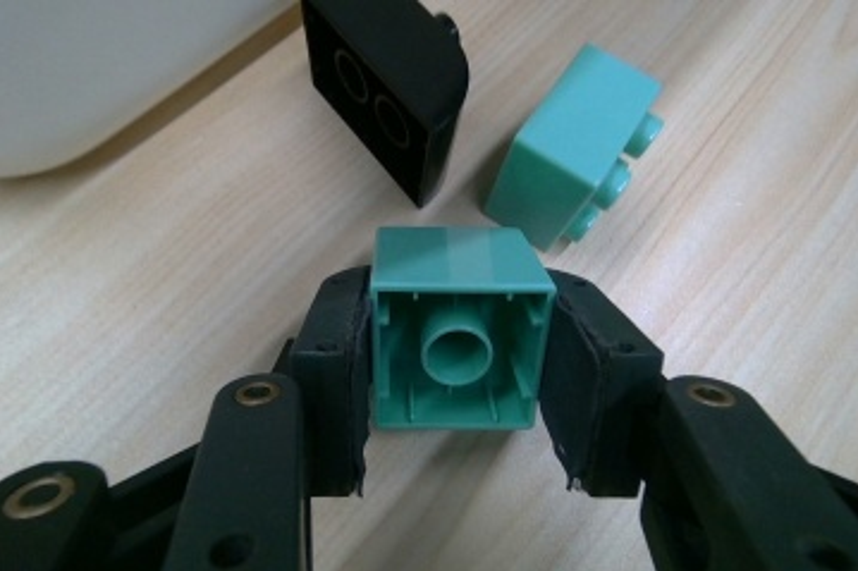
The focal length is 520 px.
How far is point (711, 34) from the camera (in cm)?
15.6
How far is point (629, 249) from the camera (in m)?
0.130
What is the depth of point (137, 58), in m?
0.110
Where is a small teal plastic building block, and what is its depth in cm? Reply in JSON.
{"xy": [462, 287], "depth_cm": 8.1}
